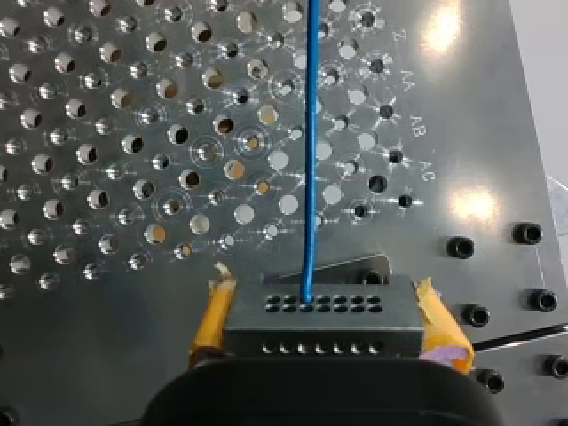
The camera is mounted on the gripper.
point column 528, row 283 depth from viewpoint: 23.0 centimeters
Euclidean point column 368, row 171–point column 149, row 375: 13.1 centimeters
depth to point column 134, row 244: 23.7 centimeters
point column 71, row 68 depth (from camera): 24.0 centimeters
measured depth of point column 368, row 171: 23.2 centimeters
dist point column 528, row 283 to point column 403, row 201: 6.6 centimeters
point column 149, row 375 depth from viewpoint: 23.8 centimeters
